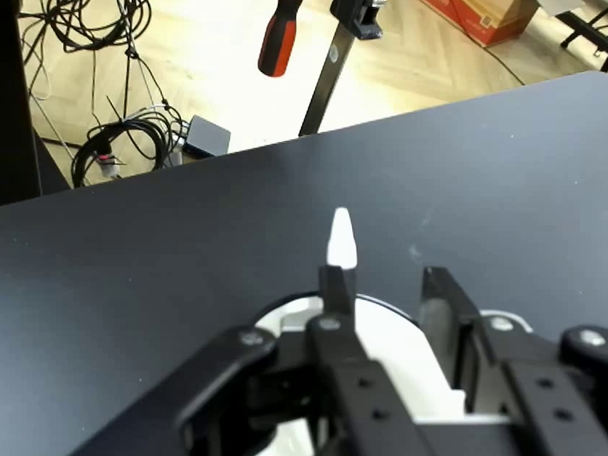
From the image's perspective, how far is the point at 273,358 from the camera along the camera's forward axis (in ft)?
0.389

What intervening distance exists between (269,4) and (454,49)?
0.782 meters

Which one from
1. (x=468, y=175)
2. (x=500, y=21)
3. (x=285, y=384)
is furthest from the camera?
(x=500, y=21)

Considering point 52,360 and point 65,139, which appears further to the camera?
point 65,139

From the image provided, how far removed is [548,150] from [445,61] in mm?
1789

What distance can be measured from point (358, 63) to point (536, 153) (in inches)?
61.48

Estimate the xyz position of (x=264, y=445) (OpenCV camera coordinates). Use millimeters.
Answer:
(-9, 50, 120)

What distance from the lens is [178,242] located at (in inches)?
12.20

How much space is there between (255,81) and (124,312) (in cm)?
151.5

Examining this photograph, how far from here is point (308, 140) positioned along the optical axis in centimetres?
39.9

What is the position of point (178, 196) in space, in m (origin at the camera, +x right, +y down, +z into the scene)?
(-0.078, -0.020, 0.331)

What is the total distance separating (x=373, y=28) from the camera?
15.42 inches

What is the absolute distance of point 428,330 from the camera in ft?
0.547

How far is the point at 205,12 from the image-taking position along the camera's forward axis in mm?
1859

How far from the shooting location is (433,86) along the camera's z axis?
2001 millimetres

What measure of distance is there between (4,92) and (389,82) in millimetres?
1703

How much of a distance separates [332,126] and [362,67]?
1.238 feet

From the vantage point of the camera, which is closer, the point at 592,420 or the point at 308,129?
the point at 592,420

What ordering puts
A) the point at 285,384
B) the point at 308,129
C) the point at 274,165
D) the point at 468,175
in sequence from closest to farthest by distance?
the point at 285,384, the point at 274,165, the point at 468,175, the point at 308,129

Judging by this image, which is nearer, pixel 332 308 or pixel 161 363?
pixel 332 308

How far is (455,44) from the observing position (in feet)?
7.412

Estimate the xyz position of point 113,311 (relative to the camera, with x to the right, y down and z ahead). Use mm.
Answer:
(-98, 43, 272)

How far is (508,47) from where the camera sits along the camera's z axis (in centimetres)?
238.1
